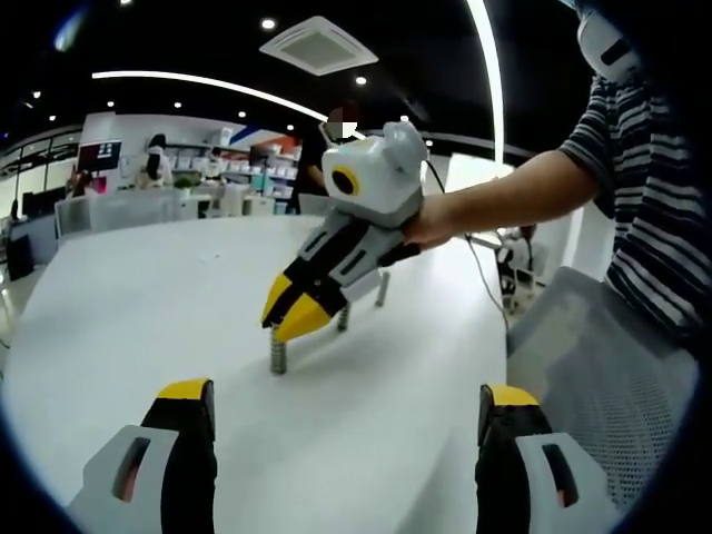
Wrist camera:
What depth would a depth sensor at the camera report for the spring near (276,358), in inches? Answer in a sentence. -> The estimated depth of the spring near (276,358) from the camera is 8 inches.
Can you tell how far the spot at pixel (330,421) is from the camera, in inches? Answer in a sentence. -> The camera depth at the spot at pixel (330,421) is 6 inches.
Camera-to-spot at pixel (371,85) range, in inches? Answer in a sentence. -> The spot at pixel (371,85) has a depth from the camera of 115 inches.
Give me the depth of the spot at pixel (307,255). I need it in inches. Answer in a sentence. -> Seen from the camera, the spot at pixel (307,255) lies at a depth of 8 inches.
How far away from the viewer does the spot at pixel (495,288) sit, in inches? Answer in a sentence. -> Seen from the camera, the spot at pixel (495,288) lies at a depth of 24 inches.
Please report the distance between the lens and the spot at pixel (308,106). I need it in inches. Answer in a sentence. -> Measured from the camera, the spot at pixel (308,106) is 153 inches away.
